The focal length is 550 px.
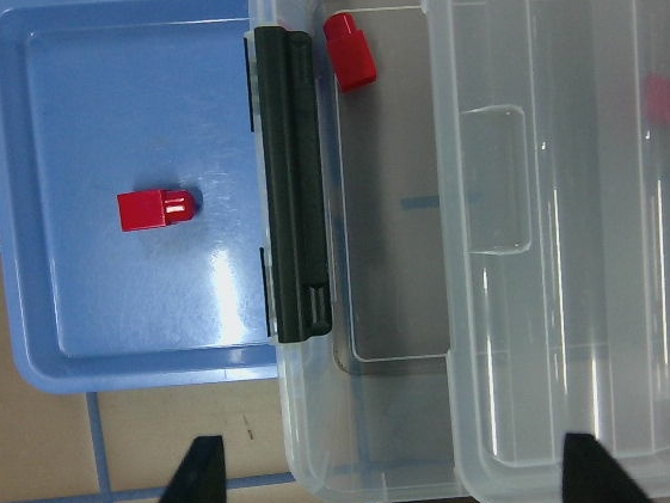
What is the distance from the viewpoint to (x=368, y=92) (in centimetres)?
47.6

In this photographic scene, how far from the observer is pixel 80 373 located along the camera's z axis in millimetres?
488

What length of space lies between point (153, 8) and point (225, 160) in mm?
137

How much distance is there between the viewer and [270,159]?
1.024ft

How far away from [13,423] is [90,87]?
0.309 metres

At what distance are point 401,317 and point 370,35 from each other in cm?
24.8

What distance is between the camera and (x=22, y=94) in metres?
0.479

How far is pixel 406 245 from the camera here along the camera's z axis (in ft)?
1.604

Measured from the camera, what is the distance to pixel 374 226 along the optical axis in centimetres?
48.8

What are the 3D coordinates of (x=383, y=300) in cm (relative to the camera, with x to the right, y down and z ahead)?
(4.4, 4.4, 49.4)

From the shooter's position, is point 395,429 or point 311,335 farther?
point 395,429

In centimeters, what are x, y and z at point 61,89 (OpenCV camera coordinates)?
(-23.6, -14.0, 48.2)

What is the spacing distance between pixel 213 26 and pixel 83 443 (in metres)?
0.390

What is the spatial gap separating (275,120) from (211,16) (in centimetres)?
21.6

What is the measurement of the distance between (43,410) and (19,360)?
62 millimetres

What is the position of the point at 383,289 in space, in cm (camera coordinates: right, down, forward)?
(4.4, 3.4, 49.3)

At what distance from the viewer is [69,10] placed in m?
0.458

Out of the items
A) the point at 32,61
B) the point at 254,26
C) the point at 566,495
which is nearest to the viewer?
the point at 566,495

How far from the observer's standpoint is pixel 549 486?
325 mm

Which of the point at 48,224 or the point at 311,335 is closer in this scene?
the point at 311,335

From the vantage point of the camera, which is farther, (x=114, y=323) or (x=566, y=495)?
(x=114, y=323)

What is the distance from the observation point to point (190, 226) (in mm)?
492

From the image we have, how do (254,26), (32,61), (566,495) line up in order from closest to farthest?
(566,495) < (254,26) < (32,61)
